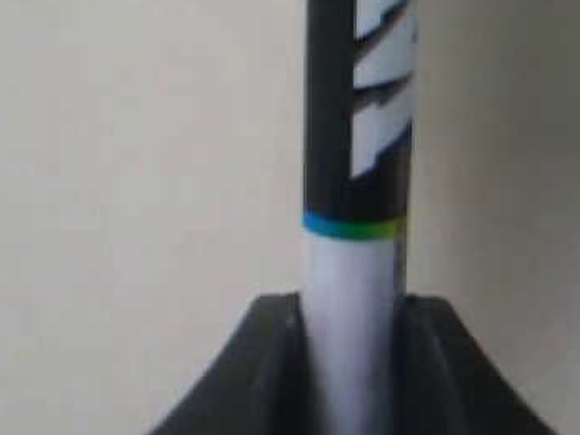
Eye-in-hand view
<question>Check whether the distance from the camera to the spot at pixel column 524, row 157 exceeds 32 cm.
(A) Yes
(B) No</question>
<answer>B</answer>
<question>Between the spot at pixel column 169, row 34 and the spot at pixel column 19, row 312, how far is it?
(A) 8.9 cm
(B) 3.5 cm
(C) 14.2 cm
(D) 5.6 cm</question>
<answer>A</answer>
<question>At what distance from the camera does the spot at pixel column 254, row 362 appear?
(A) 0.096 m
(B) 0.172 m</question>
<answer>A</answer>
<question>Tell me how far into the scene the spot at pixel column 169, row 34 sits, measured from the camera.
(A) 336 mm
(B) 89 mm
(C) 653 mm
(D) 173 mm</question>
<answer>D</answer>
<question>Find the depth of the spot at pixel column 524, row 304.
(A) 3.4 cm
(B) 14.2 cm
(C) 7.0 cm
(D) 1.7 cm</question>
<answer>B</answer>
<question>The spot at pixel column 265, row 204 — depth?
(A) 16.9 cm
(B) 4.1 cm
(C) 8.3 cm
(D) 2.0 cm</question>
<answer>A</answer>
